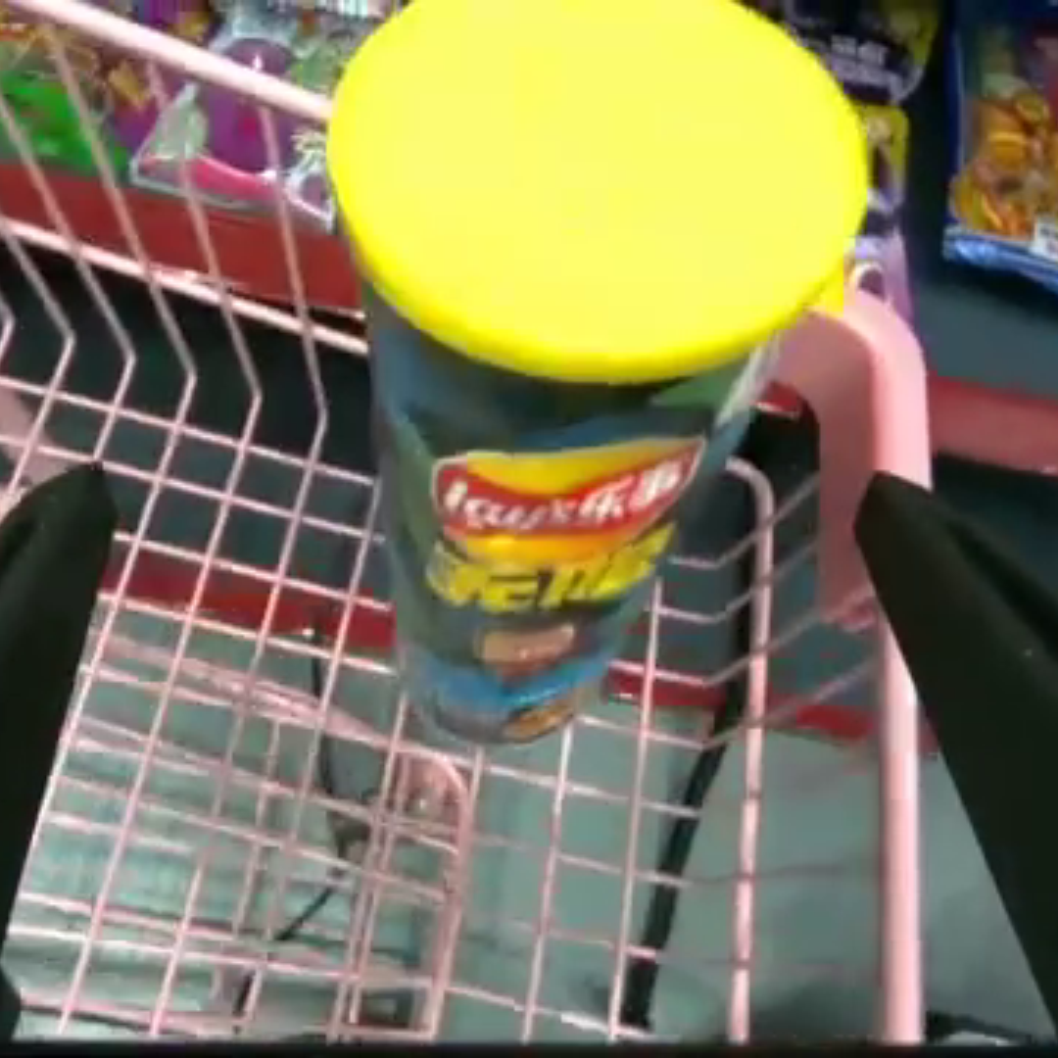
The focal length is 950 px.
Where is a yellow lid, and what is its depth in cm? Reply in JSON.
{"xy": [601, 174], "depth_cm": 12.3}
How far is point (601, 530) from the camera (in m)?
0.158
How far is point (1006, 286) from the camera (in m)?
0.523
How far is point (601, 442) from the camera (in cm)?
13.4
